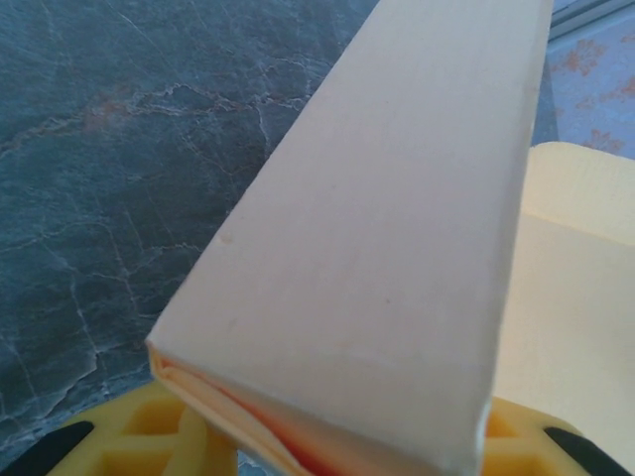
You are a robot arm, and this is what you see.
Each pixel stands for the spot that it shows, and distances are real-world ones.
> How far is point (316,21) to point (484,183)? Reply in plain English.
About 16.3 cm apart.
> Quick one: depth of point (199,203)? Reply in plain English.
It's about 13.9 cm away.
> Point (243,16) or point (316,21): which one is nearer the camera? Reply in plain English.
point (243,16)
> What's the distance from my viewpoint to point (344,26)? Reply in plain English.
Maybe 21.5 cm.
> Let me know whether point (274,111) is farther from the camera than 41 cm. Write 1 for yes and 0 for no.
0
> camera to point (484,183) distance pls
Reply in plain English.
Point (484,183) sits about 7.4 cm away.
